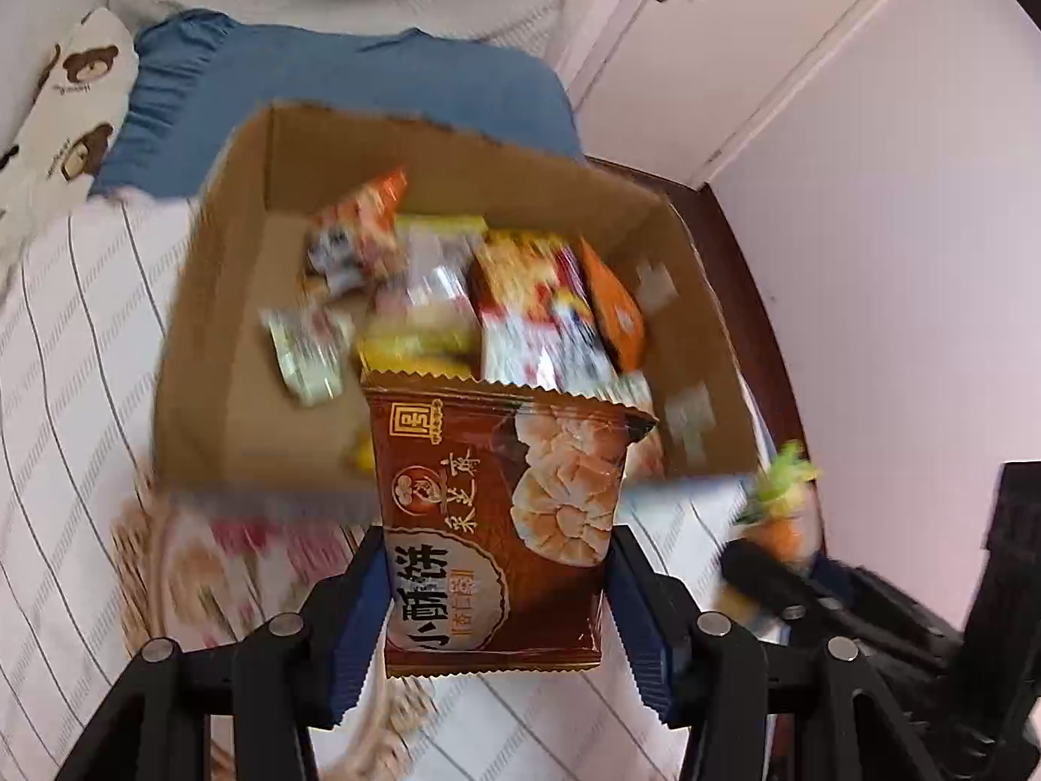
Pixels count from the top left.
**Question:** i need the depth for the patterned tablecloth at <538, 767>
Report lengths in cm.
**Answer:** ~25.6cm

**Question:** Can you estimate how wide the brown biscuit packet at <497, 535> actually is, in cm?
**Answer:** ~5.7cm

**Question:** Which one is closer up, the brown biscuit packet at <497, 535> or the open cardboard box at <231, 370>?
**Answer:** the brown biscuit packet

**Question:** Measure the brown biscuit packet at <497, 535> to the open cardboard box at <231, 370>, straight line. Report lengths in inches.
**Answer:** ~9.2in

